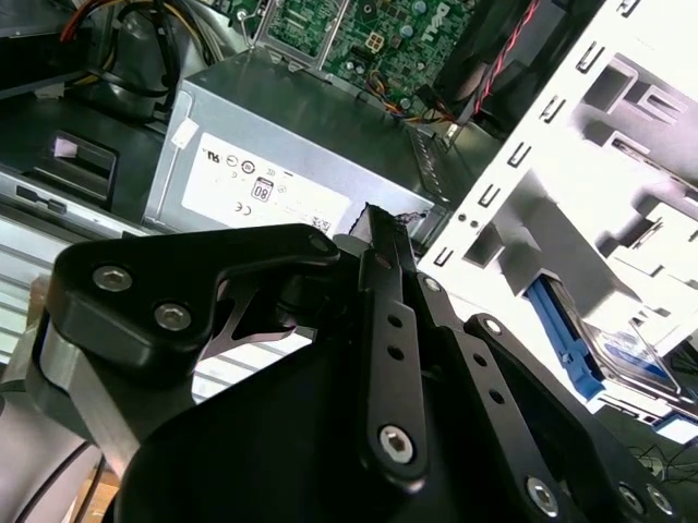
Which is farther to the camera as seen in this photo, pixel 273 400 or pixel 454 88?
pixel 454 88

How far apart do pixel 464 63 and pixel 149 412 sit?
0.241 m

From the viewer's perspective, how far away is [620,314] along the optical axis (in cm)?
26.5

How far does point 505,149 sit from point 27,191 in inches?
9.00

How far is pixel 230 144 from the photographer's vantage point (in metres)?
0.205

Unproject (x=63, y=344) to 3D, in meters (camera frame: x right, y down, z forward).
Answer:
(-0.048, 0.015, 0.072)

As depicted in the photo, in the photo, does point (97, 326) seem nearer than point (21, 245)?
Yes

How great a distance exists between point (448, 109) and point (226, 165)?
0.377ft

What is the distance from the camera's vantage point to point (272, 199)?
219mm

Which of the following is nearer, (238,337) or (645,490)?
(645,490)

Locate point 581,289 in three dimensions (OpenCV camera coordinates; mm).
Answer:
(155, 20, 284)

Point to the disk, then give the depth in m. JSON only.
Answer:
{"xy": [625, 357], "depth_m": 0.315}

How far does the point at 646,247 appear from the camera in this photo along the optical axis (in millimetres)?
382

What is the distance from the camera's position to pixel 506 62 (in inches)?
7.09

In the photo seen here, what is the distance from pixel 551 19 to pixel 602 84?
170 mm

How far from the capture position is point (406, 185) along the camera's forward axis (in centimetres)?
21.7

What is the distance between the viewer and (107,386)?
0.218ft

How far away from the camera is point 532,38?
0.174m
